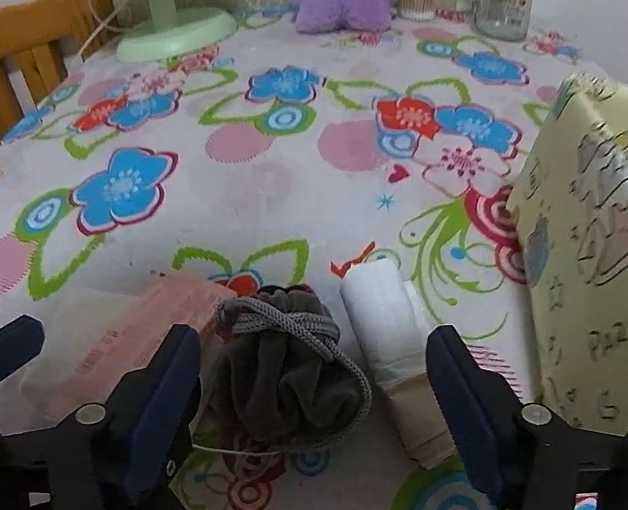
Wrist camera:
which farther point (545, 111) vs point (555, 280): Point (545, 111).
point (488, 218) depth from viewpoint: 23 cm.
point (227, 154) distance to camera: 29 cm.
